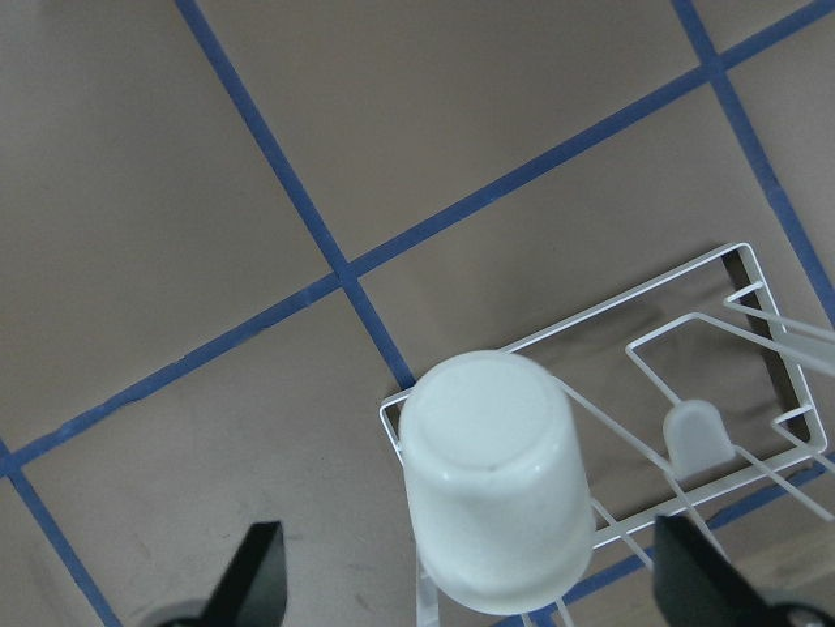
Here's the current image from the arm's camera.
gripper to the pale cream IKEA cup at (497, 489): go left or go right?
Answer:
right
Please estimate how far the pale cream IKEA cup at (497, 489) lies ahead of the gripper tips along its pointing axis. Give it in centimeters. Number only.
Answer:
3.6
